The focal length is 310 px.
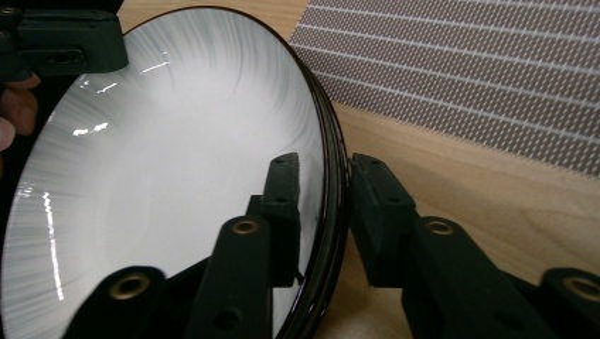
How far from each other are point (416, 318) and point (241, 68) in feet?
0.470

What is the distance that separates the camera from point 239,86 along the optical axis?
16.9 centimetres

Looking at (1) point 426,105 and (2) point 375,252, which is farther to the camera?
(1) point 426,105

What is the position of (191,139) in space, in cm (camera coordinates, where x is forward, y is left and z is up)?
(17.7, 6.2, 1.8)

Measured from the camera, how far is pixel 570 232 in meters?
0.103

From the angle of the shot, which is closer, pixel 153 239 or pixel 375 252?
pixel 375 252

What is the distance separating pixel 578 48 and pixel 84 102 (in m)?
0.242

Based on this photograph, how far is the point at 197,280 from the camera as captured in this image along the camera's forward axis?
6.5 cm

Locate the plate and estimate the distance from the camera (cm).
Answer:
(162, 175), 18.0 cm

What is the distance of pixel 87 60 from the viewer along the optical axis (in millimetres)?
157

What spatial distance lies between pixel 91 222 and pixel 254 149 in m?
0.113

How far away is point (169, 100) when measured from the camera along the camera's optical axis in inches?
7.31

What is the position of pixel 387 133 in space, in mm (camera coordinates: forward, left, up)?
(138, -40, 16)

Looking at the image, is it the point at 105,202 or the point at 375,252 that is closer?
the point at 375,252

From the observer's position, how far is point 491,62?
12.7cm

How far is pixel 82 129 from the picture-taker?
0.185 m

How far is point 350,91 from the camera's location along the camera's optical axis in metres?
0.152

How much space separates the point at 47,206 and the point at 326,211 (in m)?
0.181
